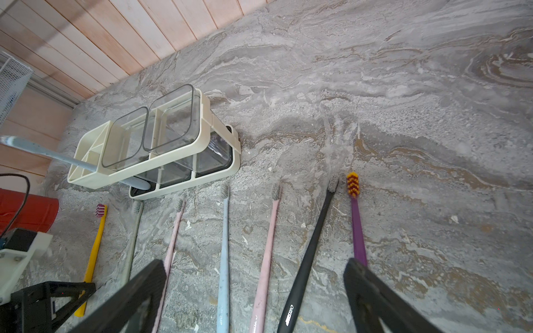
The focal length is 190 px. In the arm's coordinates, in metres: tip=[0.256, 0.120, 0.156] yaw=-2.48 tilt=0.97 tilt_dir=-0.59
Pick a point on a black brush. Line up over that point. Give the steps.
Black brush: at (314, 245)
Spot straight below the gripper: (307, 263)
Error right in the picture ~ 0.009 m
Error up in the picture ~ 0.018 m
Picture right, in the arm's axes = (cos(yaw), sin(yaw)) = (cos(-2.48), sin(-2.48)) = (-0.789, -0.614)
Picture up, in the arm's axes = (-sin(yaw), cos(yaw)) = (0.614, -0.789)
Move = error right * picture right + error up * picture up = 0.009 * (-0.789, -0.614) + 0.018 * (0.614, -0.789) = (0.004, -0.020) m
Target = tip + move = (0.256, 0.120) + (0.004, -0.020) = (0.260, 0.100) m
Length of the move = sqrt(0.004**2 + (-0.020)**2) = 0.02040 m
Lined up before the move (within 0.02 m)? 0.02040 >= 0.02, so no
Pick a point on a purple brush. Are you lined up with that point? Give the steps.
Purple brush: at (357, 231)
Spot straight below the gripper: (307, 263)
Error right in the picture ~ 0.057 m
Error up in the picture ~ 0.031 m
Picture right, in the arm's axes = (cos(yaw), sin(yaw)) = (cos(-2.48), sin(-2.48)) = (-0.789, -0.614)
Picture up, in the arm's axes = (-sin(yaw), cos(yaw)) = (0.614, -0.789)
Move = error right * picture right + error up * picture up = 0.057 * (-0.789, -0.614) + 0.031 * (0.614, -0.789) = (-0.026, -0.059) m
Target = tip + move = (0.256, 0.120) + (-0.026, -0.059) = (0.230, 0.061) m
Length of the move = sqrt((-0.026)**2 + (-0.059)**2) = 0.064 m
Lined up (within 0.02 m)? 0.064 >= 0.02, so no
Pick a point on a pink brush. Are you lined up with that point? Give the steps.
Pink brush: at (173, 242)
Spot straight below the gripper: (307, 263)
Error right in the picture ~ -0.208 m
Error up in the picture ~ 0.025 m
Picture right, in the arm's axes = (cos(yaw), sin(yaw)) = (cos(-2.48), sin(-2.48)) = (-0.789, -0.614)
Picture up, in the arm's axes = (-sin(yaw), cos(yaw)) = (0.614, -0.789)
Move = error right * picture right + error up * picture up = -0.208 * (-0.789, -0.614) + 0.025 * (0.614, -0.789) = (0.179, 0.108) m
Target = tip + move = (0.256, 0.120) + (0.179, 0.108) = (0.435, 0.228) m
Length of the move = sqrt(0.179**2 + 0.108**2) = 0.209 m
Lined up (within 0.02 m)? 0.209 >= 0.02, so no
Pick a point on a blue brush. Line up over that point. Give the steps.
Blue brush: at (224, 245)
Spot straight below the gripper: (307, 263)
Error right in the picture ~ -0.111 m
Error up in the picture ~ 0.020 m
Picture right, in the arm's axes = (cos(yaw), sin(yaw)) = (cos(-2.48), sin(-2.48)) = (-0.789, -0.614)
Picture up, in the arm's axes = (-sin(yaw), cos(yaw)) = (0.614, -0.789)
Move = error right * picture right + error up * picture up = -0.111 * (-0.789, -0.614) + 0.020 * (0.614, -0.789) = (0.100, 0.052) m
Target = tip + move = (0.256, 0.120) + (0.100, 0.052) = (0.356, 0.172) m
Length of the move = sqrt(0.100**2 + 0.052**2) = 0.113 m
Lined up before the move (within 0.02 m)? 0.113 >= 0.02, so no
